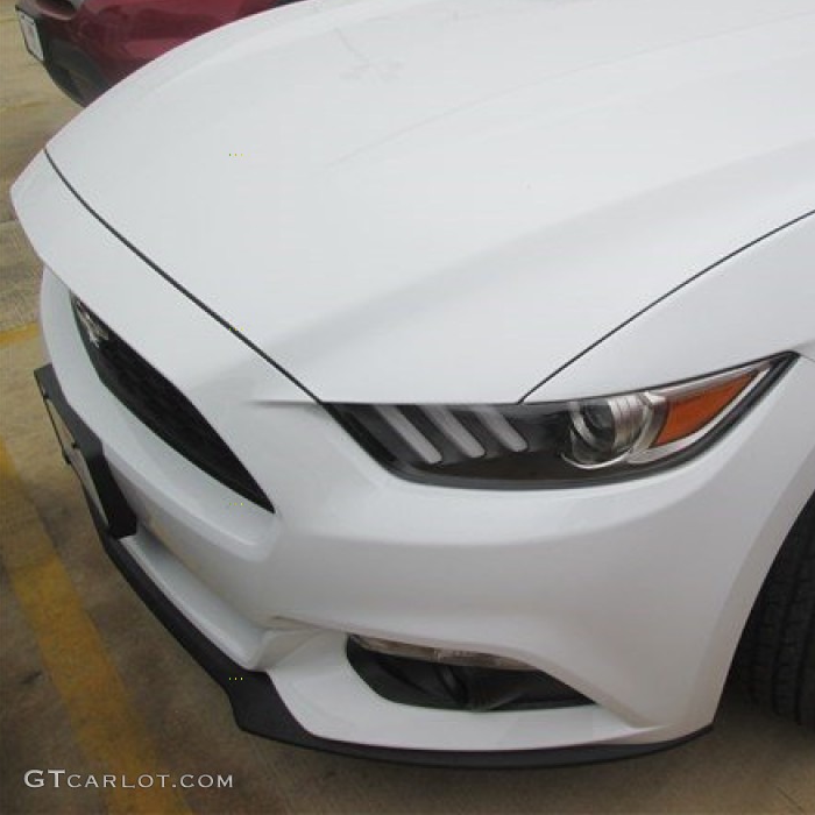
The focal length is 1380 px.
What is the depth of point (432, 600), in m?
1.697
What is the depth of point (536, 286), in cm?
173.2
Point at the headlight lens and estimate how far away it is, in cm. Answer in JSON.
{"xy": [555, 431], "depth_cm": 169.7}
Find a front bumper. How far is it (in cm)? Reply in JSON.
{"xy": [420, 546], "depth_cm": 167.6}
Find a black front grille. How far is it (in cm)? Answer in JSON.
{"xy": [162, 406], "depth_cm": 188.9}
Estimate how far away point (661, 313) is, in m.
1.698
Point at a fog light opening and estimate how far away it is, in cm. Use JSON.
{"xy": [454, 678], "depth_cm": 181.5}
